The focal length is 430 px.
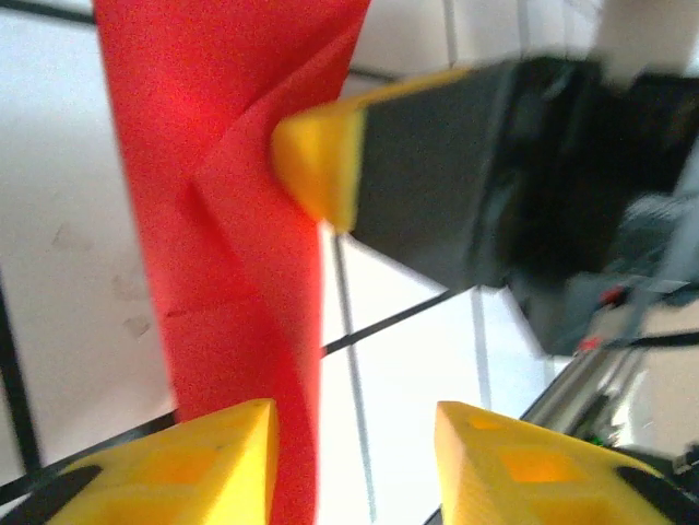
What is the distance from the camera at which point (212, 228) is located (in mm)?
122

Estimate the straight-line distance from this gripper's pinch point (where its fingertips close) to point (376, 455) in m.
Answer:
0.09

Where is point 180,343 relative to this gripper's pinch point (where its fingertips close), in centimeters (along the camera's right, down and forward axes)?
(-4.6, -1.3, 2.1)

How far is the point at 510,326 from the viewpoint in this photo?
10.58 inches

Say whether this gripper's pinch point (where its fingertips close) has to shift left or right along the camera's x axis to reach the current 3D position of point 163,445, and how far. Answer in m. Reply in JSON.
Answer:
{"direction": "left", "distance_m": 0.032}

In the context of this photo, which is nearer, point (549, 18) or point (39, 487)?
point (39, 487)

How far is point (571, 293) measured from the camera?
98mm

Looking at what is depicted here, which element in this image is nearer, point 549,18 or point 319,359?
point 319,359

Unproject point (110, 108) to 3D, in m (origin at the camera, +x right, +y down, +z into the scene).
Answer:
(-0.057, -0.038, 0.104)

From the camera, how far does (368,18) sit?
0.17 m

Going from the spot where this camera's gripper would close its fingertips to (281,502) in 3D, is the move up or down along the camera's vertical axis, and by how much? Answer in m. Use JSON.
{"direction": "down", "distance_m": 0.042}

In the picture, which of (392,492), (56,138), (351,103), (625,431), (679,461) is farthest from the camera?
(625,431)

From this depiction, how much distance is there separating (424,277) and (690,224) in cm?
6.0

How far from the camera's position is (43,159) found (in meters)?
0.09

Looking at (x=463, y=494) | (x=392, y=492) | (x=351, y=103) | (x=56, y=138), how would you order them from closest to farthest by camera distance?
(x=463, y=494) → (x=56, y=138) → (x=351, y=103) → (x=392, y=492)

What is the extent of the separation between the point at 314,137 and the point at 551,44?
30.0 cm

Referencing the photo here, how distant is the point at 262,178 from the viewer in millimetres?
132

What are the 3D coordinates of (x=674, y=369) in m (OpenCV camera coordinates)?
(0.434, 0.138, 0.567)

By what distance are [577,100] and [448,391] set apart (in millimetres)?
152

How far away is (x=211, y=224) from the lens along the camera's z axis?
122 mm

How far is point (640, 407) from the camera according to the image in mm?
551

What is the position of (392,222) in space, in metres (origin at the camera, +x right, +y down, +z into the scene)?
(0.012, -0.011, 0.114)

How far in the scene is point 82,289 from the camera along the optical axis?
99mm

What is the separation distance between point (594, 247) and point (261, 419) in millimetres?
78

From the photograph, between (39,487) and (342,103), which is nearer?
(39,487)

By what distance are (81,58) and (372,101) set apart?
0.226ft

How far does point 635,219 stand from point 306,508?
12.9 cm
